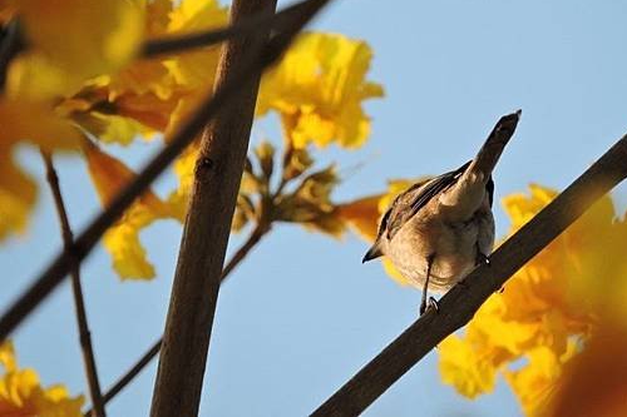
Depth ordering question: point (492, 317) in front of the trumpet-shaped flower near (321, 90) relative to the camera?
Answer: Yep.
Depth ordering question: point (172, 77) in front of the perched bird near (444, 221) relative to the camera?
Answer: Yep.
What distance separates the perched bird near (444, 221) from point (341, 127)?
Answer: The distance separating the perched bird near (444, 221) and point (341, 127) is roughly 7.2 centimetres.
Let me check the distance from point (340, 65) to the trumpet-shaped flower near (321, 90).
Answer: The distance separating point (340, 65) and the trumpet-shaped flower near (321, 90) is roughly 1.6 centimetres.
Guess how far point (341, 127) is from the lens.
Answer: The depth of point (341, 127) is 92.3 centimetres.
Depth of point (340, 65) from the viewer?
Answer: The z-distance from the camera to point (340, 65) is 91.8 centimetres.
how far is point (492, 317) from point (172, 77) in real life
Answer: Straight-line distance, point (172, 77) to point (492, 317): 15.9 centimetres.
